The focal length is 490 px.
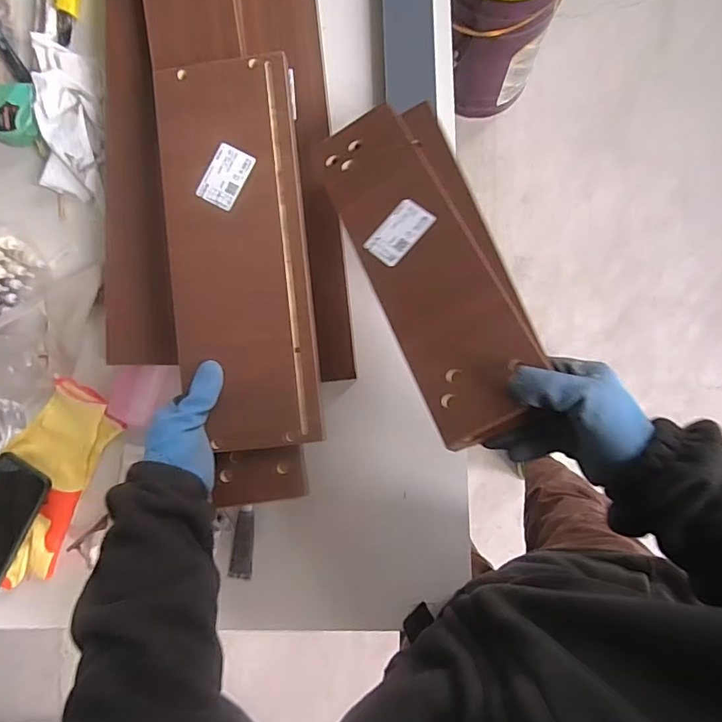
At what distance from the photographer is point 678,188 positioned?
134.6 centimetres

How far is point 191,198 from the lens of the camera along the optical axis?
50.9cm

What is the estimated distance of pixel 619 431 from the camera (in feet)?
1.066

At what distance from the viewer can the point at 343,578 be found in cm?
59.4

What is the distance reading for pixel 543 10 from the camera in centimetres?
101.5

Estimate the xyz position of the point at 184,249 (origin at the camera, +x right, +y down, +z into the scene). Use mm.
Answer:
(-179, -113, 507)

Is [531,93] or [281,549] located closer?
[281,549]

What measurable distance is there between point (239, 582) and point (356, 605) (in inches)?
5.71

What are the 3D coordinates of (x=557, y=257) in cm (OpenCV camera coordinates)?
(55.6, -29.1, 135.7)

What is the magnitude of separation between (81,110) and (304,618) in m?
0.677

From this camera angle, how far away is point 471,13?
1051 millimetres

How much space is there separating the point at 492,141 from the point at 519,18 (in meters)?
0.399

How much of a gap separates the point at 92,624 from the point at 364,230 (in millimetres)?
400

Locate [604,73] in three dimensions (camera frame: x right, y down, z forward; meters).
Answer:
(0.706, -0.831, 1.403)

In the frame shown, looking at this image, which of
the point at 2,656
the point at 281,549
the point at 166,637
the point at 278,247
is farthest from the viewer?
the point at 2,656

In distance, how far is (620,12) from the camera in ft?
4.593

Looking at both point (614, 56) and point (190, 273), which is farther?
point (614, 56)

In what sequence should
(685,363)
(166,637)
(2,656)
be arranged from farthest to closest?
(2,656)
(685,363)
(166,637)

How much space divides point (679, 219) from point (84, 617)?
1534 millimetres

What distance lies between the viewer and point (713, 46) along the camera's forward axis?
136.8 cm

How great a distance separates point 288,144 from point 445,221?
0.188 m

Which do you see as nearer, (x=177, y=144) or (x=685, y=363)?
(x=177, y=144)

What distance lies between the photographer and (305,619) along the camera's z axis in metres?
0.593
